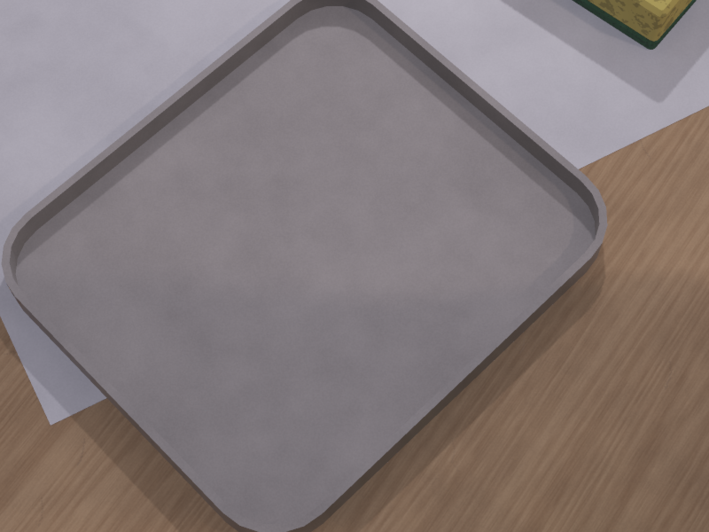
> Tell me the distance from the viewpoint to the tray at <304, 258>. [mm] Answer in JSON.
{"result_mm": 617}
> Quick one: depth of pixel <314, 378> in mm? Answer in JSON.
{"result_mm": 594}
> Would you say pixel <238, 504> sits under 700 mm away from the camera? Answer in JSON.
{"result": true}
